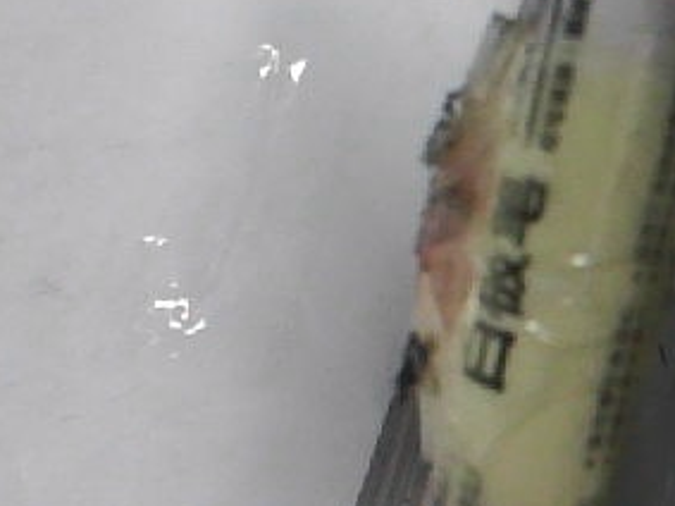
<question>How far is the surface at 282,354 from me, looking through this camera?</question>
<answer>I'd estimate 23 cm.</answer>
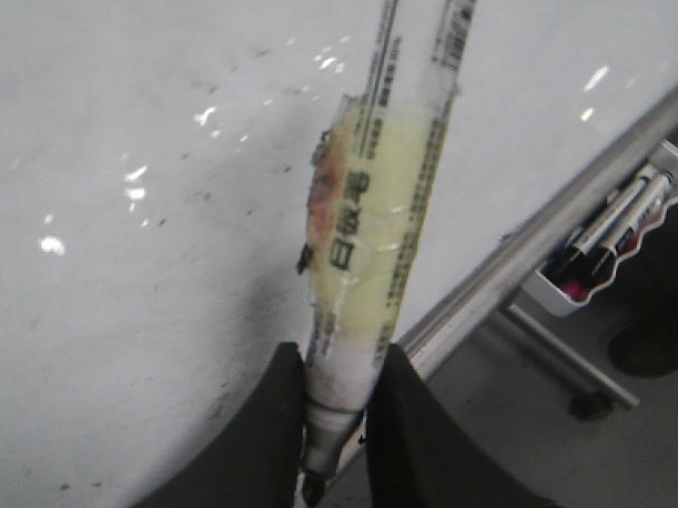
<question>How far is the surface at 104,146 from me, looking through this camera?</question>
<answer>I'd estimate 14 cm.</answer>
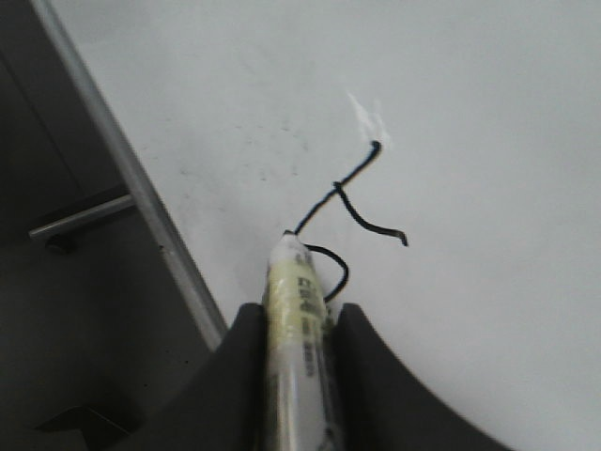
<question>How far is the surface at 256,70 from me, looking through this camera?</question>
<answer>I'd estimate 28 cm.</answer>
